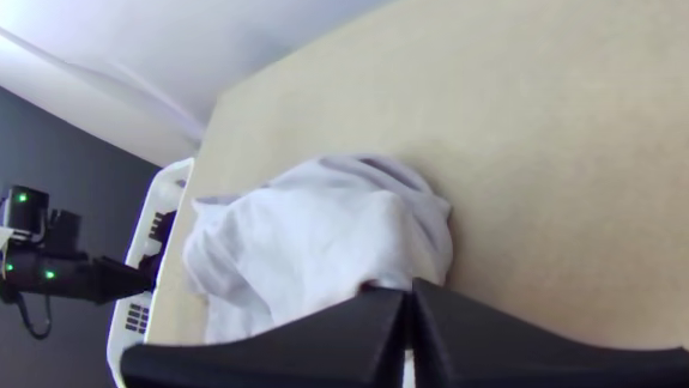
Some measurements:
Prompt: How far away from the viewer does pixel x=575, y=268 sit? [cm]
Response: 19.2 cm.

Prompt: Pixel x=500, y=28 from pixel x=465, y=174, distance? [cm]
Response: 13.1 cm.

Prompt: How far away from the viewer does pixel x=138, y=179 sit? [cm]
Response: 156.7 cm.

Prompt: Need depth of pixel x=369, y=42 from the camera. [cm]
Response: 43.9 cm.

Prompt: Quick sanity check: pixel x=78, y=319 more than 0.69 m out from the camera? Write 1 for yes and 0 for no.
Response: 1

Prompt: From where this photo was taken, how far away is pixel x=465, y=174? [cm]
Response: 27.5 cm.

